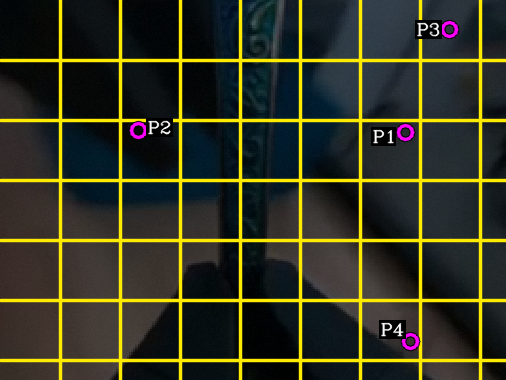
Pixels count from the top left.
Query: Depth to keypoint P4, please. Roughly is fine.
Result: It's about 44 centimetres away.
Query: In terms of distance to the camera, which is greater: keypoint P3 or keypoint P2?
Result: I'd go with keypoint P3.
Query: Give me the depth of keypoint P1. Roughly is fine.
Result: 256 centimetres, roughly.
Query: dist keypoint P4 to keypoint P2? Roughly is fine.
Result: About 32 centimetres apart.
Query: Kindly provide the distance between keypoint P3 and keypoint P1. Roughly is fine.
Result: Roughly 37 centimetres in a straight line.
